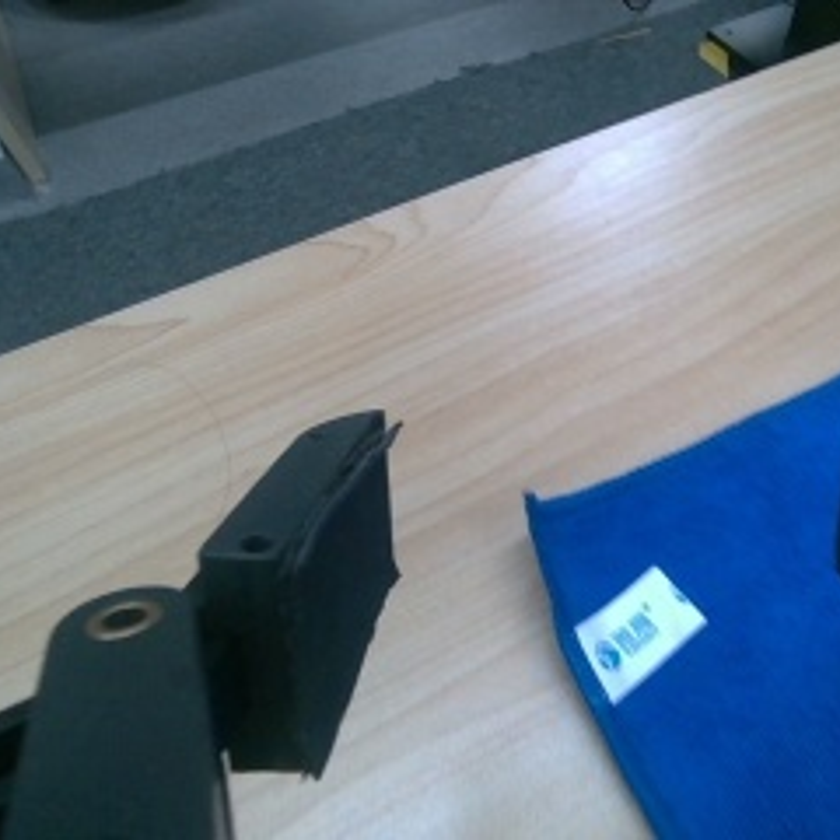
* **length estimate for the white label located at (642, 628):** 33 millimetres.
* **width of the white label located at (642, 628) in scene:** 20 millimetres.
* **the white label located at (642, 628) distance to camera:** 205 millimetres.
